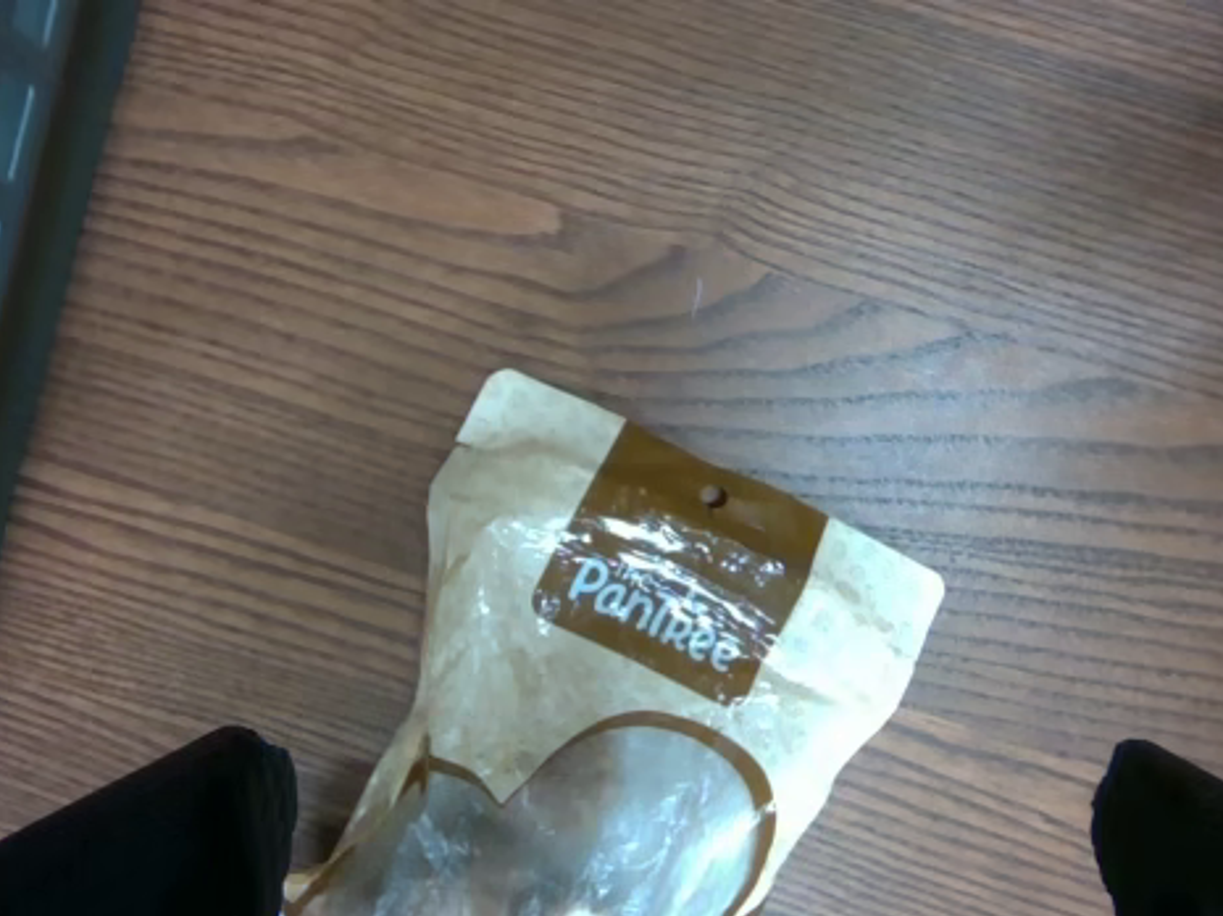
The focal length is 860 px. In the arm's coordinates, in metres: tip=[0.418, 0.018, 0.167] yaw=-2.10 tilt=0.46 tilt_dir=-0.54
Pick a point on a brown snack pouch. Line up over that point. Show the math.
Brown snack pouch: pixel (677, 627)
Going straight down, the gripper lands at: (678, 595)
Gap right in the image ≈ 0.000 m
Gap up in the image ≈ -0.009 m
Image right, in the arm's axes = (cos(yaw), sin(yaw)) = (cos(-2.10), sin(-2.10)) = (-0.505, -0.863)
Image up, in the arm's axes = (-sin(yaw), cos(yaw)) = (0.863, -0.505)
Move = gap right × image right + gap up × image up = 0.000 × (-0.505, -0.863) + (-0.009) × (0.863, -0.505) = (-0.008, 0.005) m
Target = tip + move = (0.418, 0.018) + (-0.008, 0.005) = (0.410, 0.023) m
Length of the move = √((-0.008)² + 0.005²) = 0.009 m
Lined up already (within 0.02 m)? 0.009 < 0.02, so yes
